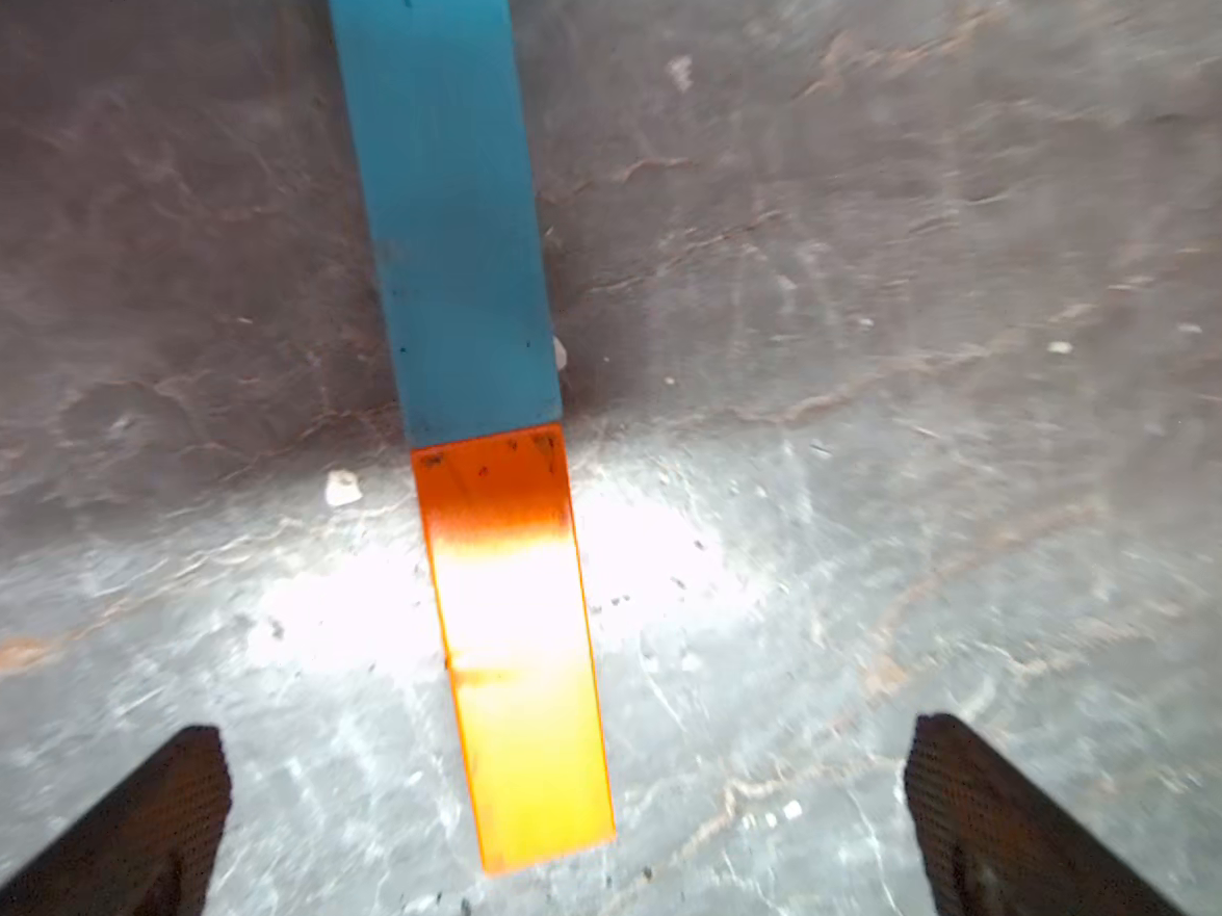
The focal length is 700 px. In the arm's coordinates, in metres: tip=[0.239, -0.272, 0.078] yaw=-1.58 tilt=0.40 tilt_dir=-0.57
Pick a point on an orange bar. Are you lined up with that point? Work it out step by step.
Orange bar: at (519, 658)
Going straight down, the gripper lands at: (520, 595)
Offset right in the picture ≈ 0.000 m
Offset up in the picture ≈ -0.013 m
Picture right, in the arm's axes = (cos(yaw), sin(yaw)) = (cos(-1.58), sin(-1.58)) = (-0.009, -1.000)
Picture up, in the arm's axes = (-sin(yaw), cos(yaw)) = (1.000, -0.009)
Move = offset right * picture right + offset up * picture up = 0.000 * (-0.009, -1.000) + (-0.013) * (1.000, -0.009) = (-0.013, 0.000) m
New position = tip + move = (0.239, -0.272) + (-0.013, 0.000) = (0.226, -0.272) m
Distance to move = sqrt((-0.013)^2 + 0.000^2) = 0.013 m
Lined up (within 0.02 m)? 0.013 < 0.02, so yes
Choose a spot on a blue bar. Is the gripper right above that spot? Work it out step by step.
Blue bar: at (442, 173)
Going straight down, the gripper lands at: (520, 595)
Offset right in the picture ≈ -0.014 m
Offset up in the picture ≈ 0.076 m
Picture right, in the arm's axes = (cos(yaw), sin(yaw)) = (cos(-1.58), sin(-1.58)) = (-0.009, -1.000)
Picture up, in the arm's axes = (-sin(yaw), cos(yaw)) = (1.000, -0.009)
Move = offset right * picture right + offset up * picture up = -0.014 * (-0.009, -1.000) + 0.076 * (1.000, -0.009) = (0.076, 0.013) m
New position = tip + move = (0.239, -0.272) + (0.076, 0.013) = (0.315, -0.259) m
Distance to move = sqrt(0.076^2 + 0.013^2) = 0.077 m
Lined up (within 0.02 m)? 0.077 >= 0.02, so no
